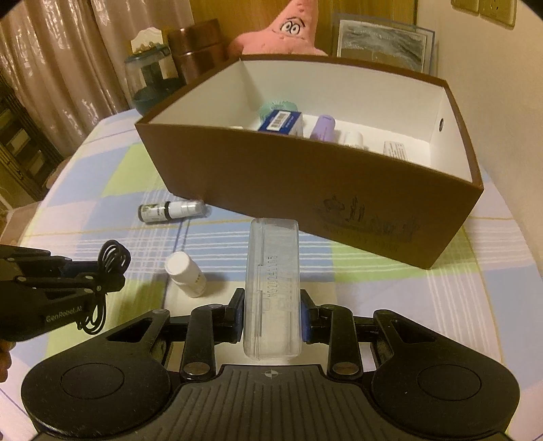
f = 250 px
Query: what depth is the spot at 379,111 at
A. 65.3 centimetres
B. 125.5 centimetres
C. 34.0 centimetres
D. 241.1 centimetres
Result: C
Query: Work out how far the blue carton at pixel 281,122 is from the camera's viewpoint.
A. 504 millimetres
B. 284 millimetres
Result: B
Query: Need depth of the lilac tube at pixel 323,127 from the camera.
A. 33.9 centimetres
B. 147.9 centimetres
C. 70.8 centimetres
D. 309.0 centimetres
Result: A
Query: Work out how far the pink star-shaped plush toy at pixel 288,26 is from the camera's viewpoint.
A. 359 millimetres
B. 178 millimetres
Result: A
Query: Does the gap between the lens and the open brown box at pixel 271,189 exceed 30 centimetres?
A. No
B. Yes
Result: A
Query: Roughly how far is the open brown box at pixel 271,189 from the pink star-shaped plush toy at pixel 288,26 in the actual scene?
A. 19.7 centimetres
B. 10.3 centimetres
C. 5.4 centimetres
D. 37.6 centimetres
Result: D
